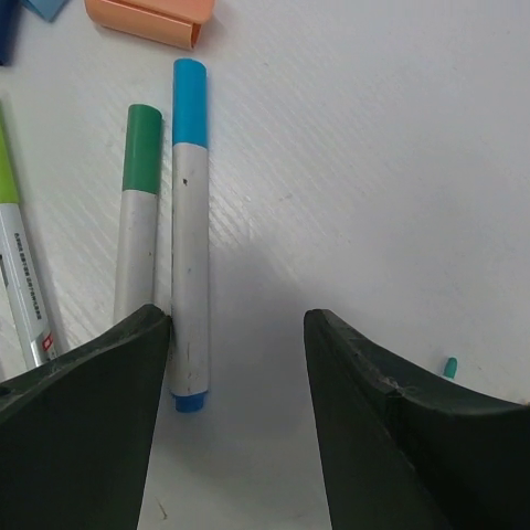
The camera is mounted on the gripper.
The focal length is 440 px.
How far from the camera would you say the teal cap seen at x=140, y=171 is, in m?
~0.149m.
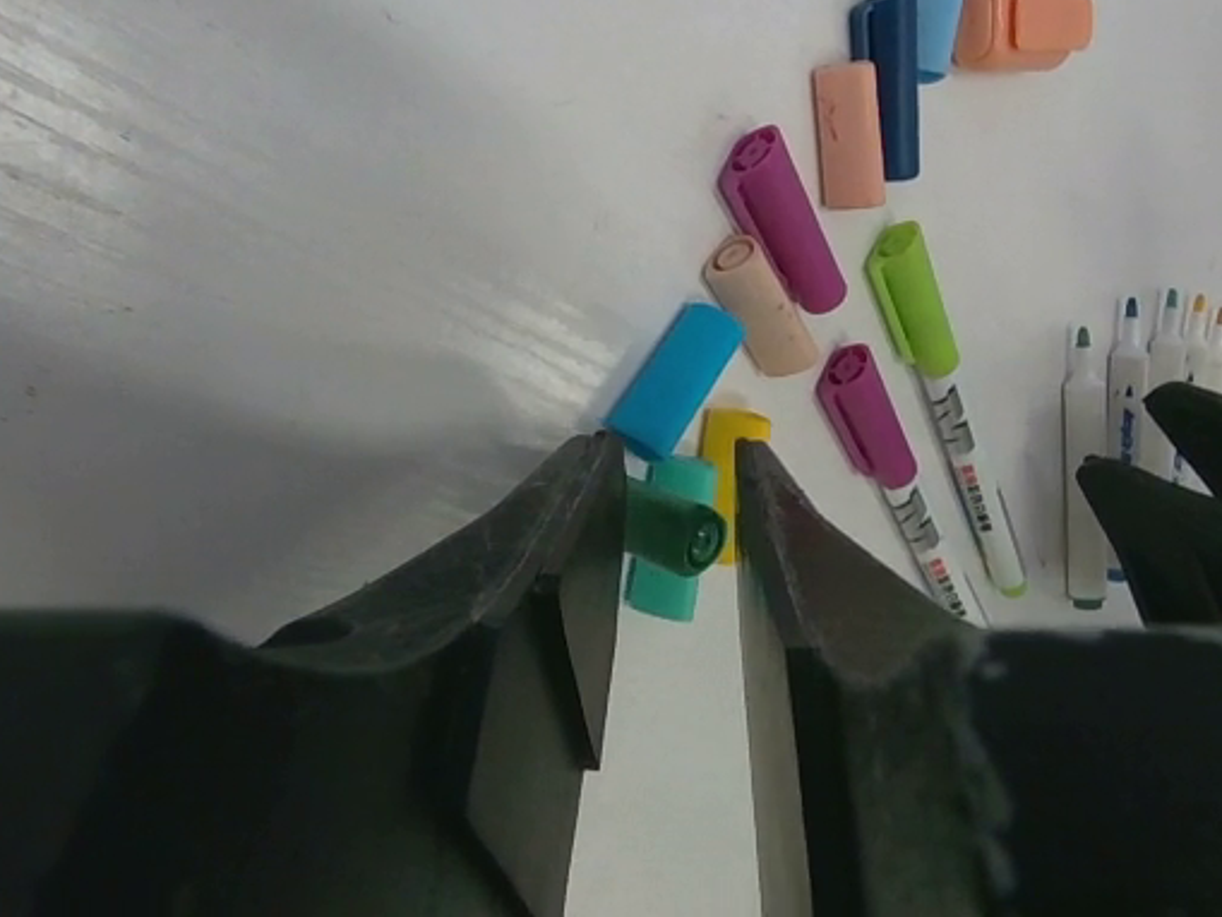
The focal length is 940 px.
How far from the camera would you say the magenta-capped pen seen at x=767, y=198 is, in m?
~0.179m.
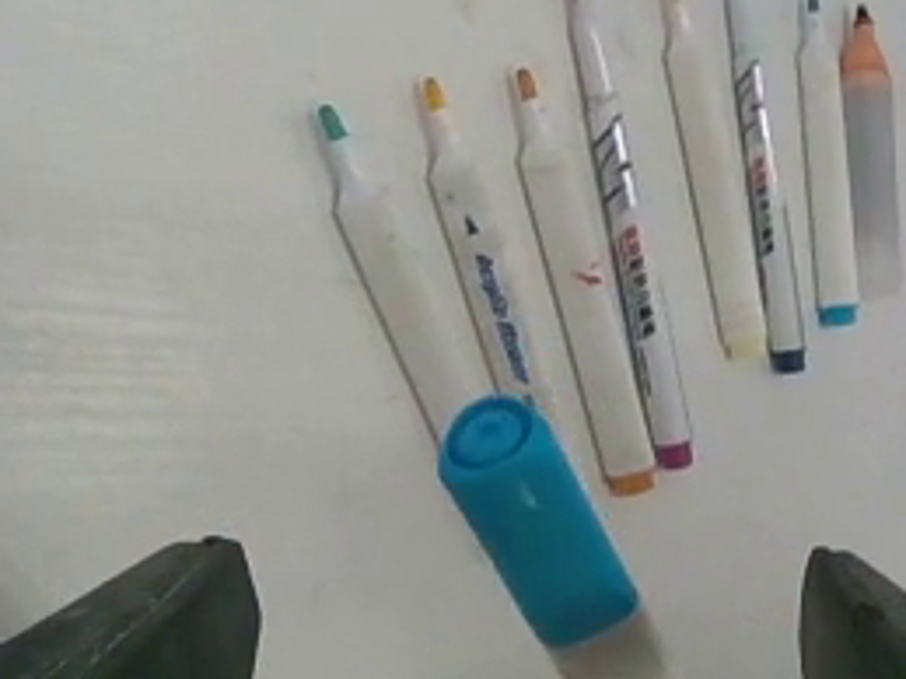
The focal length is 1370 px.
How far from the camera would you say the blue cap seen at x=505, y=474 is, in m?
~0.141m.
